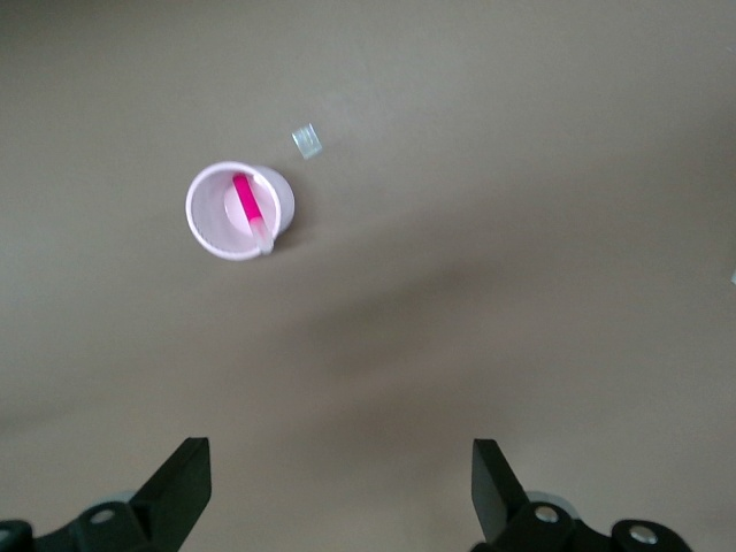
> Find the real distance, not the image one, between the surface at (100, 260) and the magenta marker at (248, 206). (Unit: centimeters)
approximately 22.3 cm
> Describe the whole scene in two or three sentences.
A white cup with a pink and white pen-like object inside it sits on a plain greyish-beige surface. A small, clear, shiny square lies near the cup. Two black gripper fingers reach in from the bottom of the photo.
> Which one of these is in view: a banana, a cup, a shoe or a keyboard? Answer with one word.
Cup
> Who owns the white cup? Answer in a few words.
Can't tell from the photo.
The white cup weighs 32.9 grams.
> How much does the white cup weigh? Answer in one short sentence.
The white cup weighs 32.9 grams.
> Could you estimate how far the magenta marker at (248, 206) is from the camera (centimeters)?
approximately 43.3 cm
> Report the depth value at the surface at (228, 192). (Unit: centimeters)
approximately 45.5 cm
